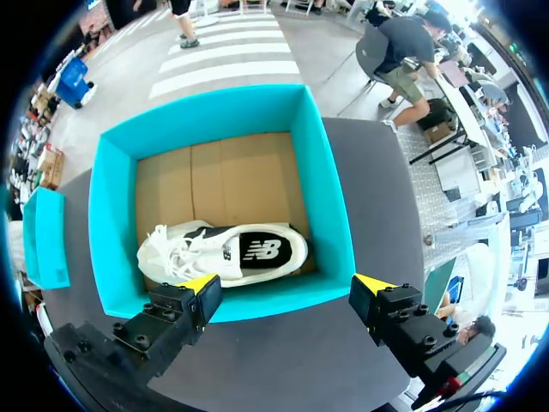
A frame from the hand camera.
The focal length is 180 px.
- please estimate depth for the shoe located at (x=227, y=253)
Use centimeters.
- 21.3 centimeters
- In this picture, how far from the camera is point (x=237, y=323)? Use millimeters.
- 291 millimeters
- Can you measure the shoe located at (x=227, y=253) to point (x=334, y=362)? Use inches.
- 14.4 inches
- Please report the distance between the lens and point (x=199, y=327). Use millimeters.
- 73 millimeters
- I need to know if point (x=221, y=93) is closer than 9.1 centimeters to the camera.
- No
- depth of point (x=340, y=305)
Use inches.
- 12.8 inches
